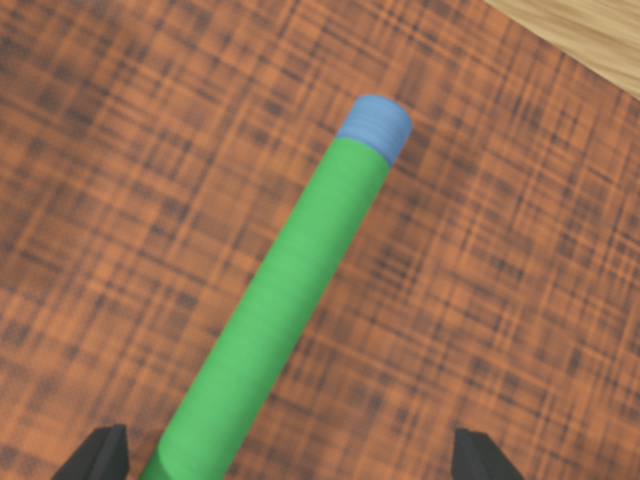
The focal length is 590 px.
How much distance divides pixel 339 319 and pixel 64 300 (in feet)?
0.176

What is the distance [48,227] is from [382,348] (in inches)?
2.77

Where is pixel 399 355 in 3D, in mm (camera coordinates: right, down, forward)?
(17, 24, 126)

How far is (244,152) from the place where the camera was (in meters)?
0.120

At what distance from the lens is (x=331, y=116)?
127mm

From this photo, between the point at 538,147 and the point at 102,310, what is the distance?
0.104 m

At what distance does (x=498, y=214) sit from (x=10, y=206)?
0.102 m

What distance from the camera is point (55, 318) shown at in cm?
10.5

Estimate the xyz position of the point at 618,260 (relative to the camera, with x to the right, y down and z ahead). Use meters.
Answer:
(0.072, 0.005, 0.146)

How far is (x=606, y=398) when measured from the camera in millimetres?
141

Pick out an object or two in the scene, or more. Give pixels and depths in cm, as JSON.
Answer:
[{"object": "marker", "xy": [282, 296], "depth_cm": 10.6}]

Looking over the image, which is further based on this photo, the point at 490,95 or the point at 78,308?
the point at 490,95

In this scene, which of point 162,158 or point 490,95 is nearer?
point 162,158

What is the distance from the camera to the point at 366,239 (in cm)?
12.6

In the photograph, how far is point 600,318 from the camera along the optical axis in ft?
0.470

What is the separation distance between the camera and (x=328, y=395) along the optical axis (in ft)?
0.394

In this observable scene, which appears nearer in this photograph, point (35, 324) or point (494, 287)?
point (35, 324)

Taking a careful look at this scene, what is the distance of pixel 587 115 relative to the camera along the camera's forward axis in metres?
0.148
